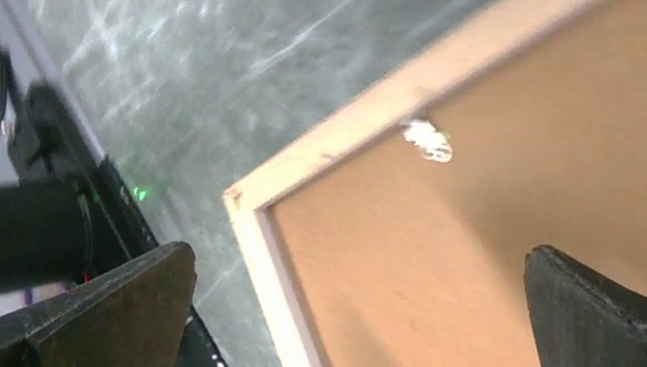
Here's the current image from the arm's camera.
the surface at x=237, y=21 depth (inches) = 10.9
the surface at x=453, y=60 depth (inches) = 7.2
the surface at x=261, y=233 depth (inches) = 9.8
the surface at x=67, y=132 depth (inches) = 14.8
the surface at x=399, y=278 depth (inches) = 8.4
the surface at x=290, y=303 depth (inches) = 9.6
